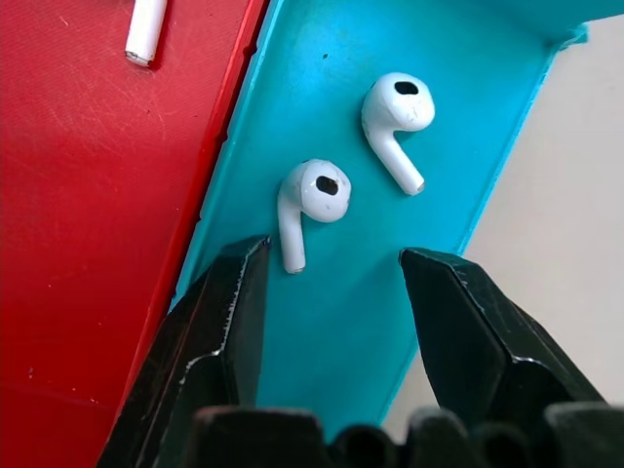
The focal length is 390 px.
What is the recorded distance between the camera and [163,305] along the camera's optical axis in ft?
0.28

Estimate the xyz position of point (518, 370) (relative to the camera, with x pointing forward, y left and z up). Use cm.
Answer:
(6.0, -3.3, -2.2)

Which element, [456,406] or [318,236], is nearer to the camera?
[456,406]

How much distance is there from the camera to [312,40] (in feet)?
0.30

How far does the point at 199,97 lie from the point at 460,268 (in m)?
0.07

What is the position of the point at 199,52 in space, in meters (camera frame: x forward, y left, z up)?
(0.090, 0.026, 0.042)

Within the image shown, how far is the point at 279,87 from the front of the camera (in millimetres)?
93

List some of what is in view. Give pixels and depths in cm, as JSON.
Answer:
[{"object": "blue tray", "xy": [439, 128], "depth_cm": 10.2}]

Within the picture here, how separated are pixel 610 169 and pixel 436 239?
0.06 m

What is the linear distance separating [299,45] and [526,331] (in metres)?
0.08

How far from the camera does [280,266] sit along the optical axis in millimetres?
100

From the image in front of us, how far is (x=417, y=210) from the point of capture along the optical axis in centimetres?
10.4

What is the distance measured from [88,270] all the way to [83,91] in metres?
0.04

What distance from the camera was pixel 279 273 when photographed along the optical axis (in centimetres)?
10.0

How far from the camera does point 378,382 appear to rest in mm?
106

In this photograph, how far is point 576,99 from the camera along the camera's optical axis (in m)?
0.11
